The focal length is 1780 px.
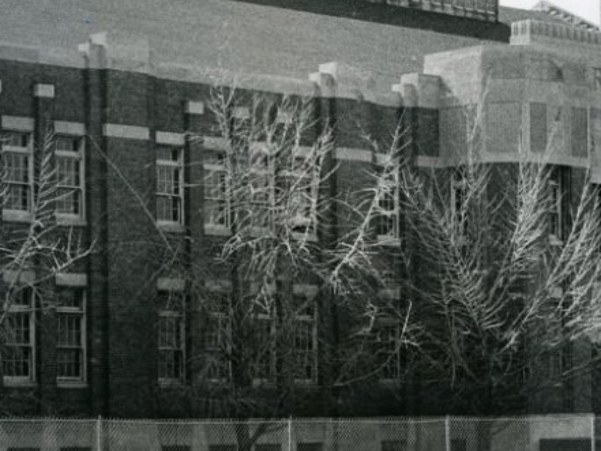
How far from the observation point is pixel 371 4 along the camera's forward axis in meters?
62.8

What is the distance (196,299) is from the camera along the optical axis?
152 feet

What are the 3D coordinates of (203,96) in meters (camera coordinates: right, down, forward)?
(-2.58, -3.44, 47.49)

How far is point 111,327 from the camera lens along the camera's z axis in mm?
45138

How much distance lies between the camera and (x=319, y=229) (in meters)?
49.6

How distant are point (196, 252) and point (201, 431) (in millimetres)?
4734

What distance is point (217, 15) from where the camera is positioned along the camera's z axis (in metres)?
55.4

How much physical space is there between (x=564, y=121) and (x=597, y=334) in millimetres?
6287

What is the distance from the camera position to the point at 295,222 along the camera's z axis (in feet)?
150

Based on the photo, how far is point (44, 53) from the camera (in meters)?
44.5

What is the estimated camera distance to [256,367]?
4599 cm

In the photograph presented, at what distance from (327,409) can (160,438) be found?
11.6 metres

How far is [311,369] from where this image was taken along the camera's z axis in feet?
159

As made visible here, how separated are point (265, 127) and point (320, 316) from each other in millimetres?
5644

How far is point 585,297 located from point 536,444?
4.49 meters

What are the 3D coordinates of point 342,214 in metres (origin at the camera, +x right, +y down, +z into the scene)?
(1.18, -0.30, 49.93)

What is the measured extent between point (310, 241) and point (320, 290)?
2327mm

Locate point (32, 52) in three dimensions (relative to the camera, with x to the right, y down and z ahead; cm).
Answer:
(-667, -430, 4424)
